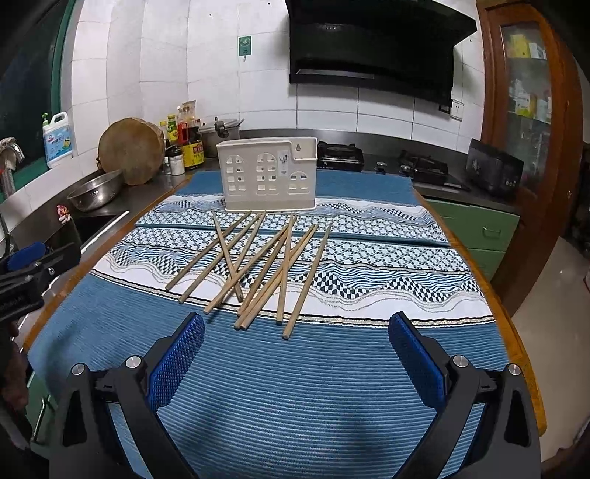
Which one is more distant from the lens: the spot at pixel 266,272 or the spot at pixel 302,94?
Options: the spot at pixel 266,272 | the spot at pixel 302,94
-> the spot at pixel 302,94
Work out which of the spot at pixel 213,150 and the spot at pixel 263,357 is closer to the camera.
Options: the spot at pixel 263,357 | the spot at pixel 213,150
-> the spot at pixel 263,357
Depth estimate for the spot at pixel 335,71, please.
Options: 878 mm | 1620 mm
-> 878 mm
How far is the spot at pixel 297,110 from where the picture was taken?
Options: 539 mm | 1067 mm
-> 1067 mm
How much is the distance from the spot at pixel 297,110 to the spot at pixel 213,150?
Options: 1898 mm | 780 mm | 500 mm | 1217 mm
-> 500 mm
